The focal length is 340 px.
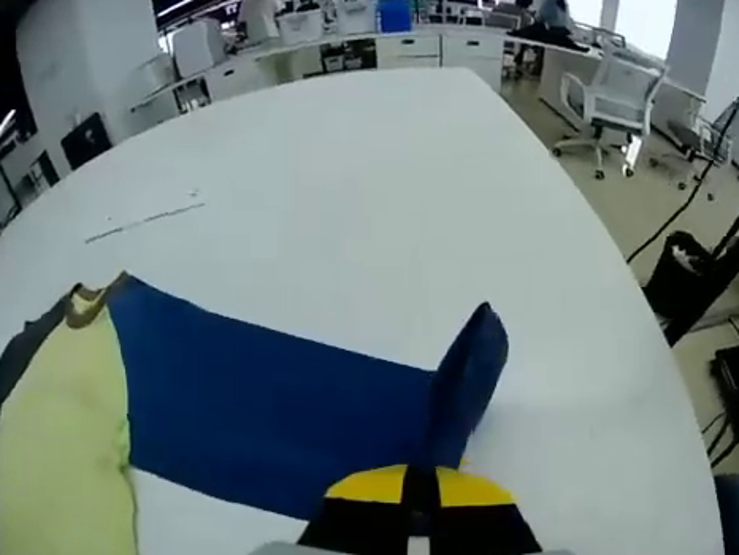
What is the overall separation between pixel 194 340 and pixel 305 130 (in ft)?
1.293

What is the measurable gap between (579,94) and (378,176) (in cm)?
189.2

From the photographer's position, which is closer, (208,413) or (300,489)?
(300,489)

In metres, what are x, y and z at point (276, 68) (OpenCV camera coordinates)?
(-0.738, -1.564, 2.081)

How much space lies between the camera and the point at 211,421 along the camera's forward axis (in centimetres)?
18.7

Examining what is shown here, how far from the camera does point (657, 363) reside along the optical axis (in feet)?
0.555

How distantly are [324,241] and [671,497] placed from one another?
33.6 cm

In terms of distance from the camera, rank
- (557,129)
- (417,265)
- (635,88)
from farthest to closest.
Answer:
(557,129)
(635,88)
(417,265)

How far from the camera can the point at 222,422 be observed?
7.30 inches

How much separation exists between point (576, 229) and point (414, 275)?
0.559 ft

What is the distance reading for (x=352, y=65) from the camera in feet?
13.018

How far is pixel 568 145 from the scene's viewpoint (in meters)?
1.795

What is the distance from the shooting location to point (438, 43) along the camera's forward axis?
1.669 meters

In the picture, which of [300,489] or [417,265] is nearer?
[300,489]

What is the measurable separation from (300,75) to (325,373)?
318.7 cm

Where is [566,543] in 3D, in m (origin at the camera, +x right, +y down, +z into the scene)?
(0.100, 0.140, 0.111)

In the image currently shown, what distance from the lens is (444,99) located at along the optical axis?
1.824 feet

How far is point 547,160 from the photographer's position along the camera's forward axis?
1.213 ft

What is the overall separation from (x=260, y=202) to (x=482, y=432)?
1.065 ft

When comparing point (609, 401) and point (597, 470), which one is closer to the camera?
point (597, 470)

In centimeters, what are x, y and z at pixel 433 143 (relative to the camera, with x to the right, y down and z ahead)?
(8.1, -18.1, 41.5)

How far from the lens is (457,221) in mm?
295

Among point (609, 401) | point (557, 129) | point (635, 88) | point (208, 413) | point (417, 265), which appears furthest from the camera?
point (557, 129)
